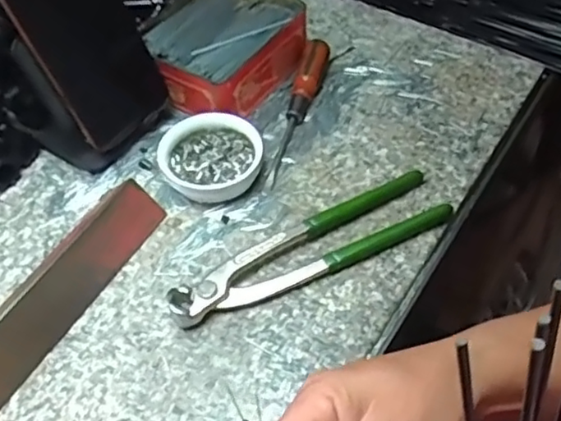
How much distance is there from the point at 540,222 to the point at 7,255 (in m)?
0.777

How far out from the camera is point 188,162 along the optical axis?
1.601 ft

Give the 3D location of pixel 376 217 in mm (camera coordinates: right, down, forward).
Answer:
(69, 5, 458)

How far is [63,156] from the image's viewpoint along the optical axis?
0.502 m

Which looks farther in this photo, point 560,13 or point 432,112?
point 560,13

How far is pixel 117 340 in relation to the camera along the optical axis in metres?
0.406

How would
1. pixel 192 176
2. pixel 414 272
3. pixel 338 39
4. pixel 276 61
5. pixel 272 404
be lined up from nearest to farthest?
pixel 272 404 < pixel 414 272 < pixel 192 176 < pixel 276 61 < pixel 338 39

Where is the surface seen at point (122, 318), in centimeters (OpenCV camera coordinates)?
(-10.0, 7.0, 41.6)

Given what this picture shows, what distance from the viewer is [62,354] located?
0.401 meters

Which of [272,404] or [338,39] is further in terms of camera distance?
[338,39]

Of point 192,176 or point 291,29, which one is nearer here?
point 192,176

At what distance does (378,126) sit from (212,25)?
0.161 meters

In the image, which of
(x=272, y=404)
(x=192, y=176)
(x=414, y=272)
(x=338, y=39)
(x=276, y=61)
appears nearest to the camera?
(x=272, y=404)

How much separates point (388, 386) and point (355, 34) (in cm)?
38.8

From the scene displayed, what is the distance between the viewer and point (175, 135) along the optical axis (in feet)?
1.595

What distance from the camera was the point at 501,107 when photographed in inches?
20.64

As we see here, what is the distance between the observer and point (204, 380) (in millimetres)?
384

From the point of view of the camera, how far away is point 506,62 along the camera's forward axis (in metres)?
0.562

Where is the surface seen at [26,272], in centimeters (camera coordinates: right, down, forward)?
(-17.1, 4.3, 44.4)

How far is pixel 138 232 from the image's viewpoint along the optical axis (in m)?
0.461

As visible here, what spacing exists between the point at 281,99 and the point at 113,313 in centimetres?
22.7

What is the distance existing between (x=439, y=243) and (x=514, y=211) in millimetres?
562

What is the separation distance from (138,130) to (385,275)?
223 millimetres
